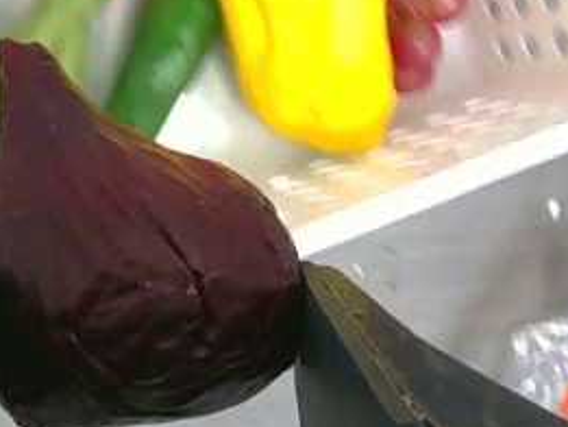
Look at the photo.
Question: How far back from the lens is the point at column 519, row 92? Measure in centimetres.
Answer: approx. 32.4cm

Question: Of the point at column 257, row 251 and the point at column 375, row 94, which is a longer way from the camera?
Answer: the point at column 375, row 94

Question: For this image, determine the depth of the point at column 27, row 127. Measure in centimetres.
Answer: approx. 13.6cm

